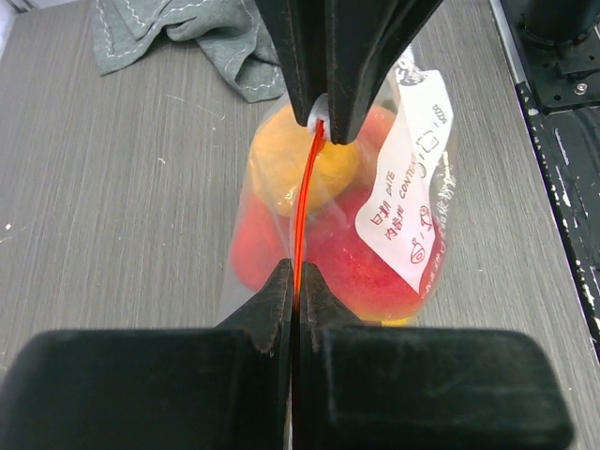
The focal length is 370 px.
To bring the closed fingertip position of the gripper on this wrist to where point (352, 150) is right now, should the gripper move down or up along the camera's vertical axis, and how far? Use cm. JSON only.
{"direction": "up", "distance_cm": 5.1}

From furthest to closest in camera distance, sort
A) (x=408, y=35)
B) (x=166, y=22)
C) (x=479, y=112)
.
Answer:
1. (x=166, y=22)
2. (x=479, y=112)
3. (x=408, y=35)

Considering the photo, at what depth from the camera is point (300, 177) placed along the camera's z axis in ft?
0.60

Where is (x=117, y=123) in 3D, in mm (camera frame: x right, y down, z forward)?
(-236, -134, 472)

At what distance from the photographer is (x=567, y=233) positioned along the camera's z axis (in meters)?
0.31

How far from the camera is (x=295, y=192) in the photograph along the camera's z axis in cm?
18.4

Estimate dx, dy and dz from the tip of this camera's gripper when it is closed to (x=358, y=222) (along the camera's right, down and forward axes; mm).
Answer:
(27, -19, 9)

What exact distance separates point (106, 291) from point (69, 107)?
0.28 m

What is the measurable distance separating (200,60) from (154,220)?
0.747ft

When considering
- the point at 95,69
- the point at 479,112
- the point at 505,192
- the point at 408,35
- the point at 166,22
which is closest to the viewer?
the point at 408,35

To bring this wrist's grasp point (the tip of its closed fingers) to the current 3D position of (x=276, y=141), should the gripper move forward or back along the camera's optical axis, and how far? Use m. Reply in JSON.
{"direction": "forward", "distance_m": 0.044}

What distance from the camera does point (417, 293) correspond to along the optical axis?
0.18 metres

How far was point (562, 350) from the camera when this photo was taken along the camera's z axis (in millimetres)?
285

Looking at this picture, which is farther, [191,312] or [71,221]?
[71,221]

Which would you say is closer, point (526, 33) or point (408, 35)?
point (408, 35)

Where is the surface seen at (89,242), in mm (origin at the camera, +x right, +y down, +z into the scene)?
(-240, 18, 414)

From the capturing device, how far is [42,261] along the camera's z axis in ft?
1.37

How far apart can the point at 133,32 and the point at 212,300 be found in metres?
0.42

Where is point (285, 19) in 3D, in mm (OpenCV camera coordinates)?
(-4, -54, 95)

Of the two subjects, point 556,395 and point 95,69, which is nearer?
point 556,395

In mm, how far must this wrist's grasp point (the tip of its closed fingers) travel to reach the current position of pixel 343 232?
28

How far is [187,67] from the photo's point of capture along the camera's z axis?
0.48 m

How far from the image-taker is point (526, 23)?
0.38 m

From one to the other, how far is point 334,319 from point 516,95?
389 millimetres

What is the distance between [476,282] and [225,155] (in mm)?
290

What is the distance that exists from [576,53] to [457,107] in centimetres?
12.3

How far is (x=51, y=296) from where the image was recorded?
0.40 m
